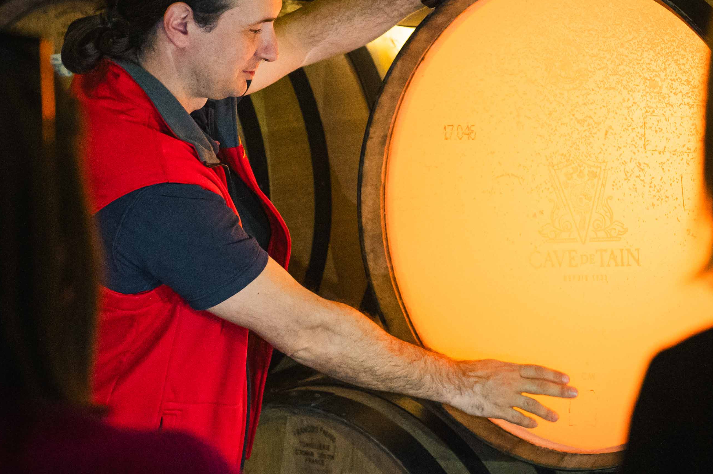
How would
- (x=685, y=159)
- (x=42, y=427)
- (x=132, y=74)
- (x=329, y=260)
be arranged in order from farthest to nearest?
(x=329, y=260)
(x=132, y=74)
(x=685, y=159)
(x=42, y=427)

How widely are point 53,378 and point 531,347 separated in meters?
1.15

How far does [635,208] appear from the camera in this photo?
184 centimetres

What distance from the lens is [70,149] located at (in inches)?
38.6

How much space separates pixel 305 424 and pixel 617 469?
3.09 feet

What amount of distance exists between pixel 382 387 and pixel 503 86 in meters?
0.53

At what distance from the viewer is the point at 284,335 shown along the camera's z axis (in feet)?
6.63

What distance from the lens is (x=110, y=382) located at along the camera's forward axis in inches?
83.2

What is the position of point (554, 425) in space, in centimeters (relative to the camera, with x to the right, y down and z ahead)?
(31, 29, 192)

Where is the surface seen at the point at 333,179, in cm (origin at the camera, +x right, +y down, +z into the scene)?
(-5, -12, 253)

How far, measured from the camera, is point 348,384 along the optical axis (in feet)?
7.50

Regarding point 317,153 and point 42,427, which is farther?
point 317,153

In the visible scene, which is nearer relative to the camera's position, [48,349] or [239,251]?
[48,349]

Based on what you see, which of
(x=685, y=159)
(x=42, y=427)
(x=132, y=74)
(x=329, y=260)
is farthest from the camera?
(x=329, y=260)

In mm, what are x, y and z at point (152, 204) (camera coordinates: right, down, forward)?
(-334, -53, 1992)

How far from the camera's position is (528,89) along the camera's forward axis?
191cm

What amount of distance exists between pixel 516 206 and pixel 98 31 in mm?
847

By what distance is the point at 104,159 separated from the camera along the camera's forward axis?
2.04 metres

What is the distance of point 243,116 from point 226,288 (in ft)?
2.00

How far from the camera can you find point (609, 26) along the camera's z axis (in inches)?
72.5

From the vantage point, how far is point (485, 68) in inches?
76.7

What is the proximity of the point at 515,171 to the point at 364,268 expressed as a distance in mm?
585
